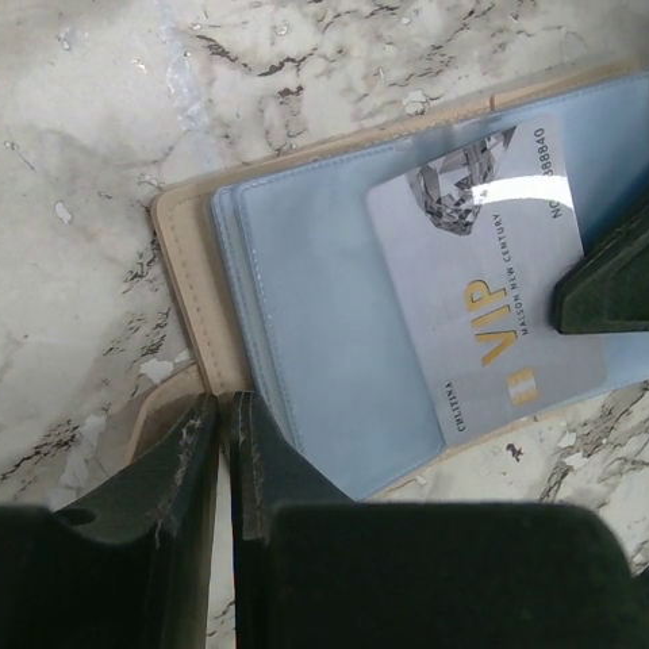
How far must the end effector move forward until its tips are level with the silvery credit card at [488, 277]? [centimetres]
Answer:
3.6 cm.
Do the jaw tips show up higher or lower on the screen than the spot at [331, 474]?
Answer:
Higher.
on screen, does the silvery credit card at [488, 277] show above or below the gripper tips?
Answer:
Above.
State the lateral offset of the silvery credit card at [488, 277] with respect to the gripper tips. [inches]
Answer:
Right 2.9 in.
